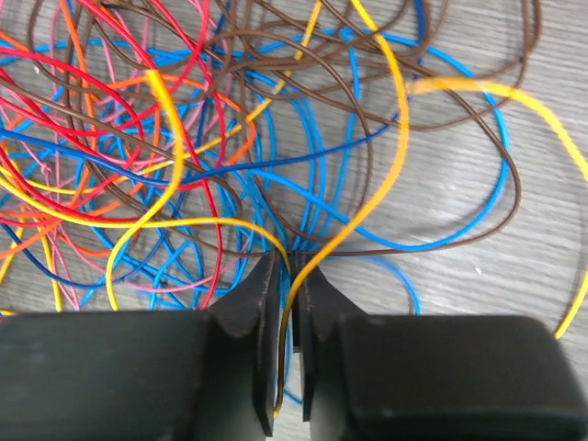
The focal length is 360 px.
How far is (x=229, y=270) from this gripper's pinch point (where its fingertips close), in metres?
0.027

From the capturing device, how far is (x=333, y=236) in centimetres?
15.0

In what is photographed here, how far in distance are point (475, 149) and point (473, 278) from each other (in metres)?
0.053

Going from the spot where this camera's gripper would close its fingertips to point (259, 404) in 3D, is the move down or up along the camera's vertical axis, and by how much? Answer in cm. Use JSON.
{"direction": "down", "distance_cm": 2.1}

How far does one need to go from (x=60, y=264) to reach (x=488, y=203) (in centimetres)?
18.7

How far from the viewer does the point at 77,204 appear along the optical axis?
0.487 feet

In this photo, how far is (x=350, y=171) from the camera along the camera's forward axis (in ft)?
0.481

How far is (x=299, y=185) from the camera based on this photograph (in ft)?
0.488

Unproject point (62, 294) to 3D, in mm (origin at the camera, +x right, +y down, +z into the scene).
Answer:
(-109, 35, 166)

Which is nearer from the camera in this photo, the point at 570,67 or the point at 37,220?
the point at 570,67

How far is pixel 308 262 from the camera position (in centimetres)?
13.4

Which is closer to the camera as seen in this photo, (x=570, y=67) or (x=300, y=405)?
(x=570, y=67)

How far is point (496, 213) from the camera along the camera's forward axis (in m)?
0.145

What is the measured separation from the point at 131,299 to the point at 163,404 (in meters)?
0.148

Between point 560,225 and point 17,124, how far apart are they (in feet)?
0.761

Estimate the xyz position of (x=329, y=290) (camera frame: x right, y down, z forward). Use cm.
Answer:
(0.9, 2.0, 10.0)

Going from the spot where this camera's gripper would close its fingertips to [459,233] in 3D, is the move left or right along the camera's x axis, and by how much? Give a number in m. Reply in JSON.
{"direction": "right", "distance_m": 0.069}

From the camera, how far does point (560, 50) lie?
133 mm

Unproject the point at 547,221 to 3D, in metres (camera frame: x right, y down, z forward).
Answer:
(0.102, 0.001, 0.144)

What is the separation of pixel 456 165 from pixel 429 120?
2.1 centimetres

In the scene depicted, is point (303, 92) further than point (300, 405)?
No

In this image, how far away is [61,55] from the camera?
5.85 inches

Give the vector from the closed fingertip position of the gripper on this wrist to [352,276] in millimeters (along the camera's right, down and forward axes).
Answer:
(27, 6, 5)

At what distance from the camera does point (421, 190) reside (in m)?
0.146

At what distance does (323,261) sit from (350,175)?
0.038 meters
